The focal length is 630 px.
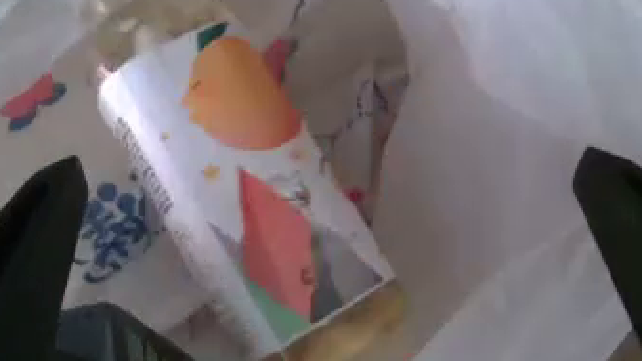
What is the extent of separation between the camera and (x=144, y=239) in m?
0.27

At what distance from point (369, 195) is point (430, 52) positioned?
0.06m

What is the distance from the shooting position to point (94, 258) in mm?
260

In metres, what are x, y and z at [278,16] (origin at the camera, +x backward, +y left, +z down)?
(-0.261, 0.018, -0.068)

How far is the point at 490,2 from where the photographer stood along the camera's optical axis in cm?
21.7

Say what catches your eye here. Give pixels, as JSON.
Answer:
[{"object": "bottle", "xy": [241, 209]}]

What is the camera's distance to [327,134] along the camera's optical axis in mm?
282

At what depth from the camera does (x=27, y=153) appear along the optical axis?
0.790 feet

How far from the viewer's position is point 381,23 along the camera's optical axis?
0.28 metres

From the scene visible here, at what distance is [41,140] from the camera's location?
0.24 meters

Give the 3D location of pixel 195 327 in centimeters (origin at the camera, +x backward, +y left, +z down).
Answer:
(-24.2, 5.0, 5.8)

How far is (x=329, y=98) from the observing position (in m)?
0.29
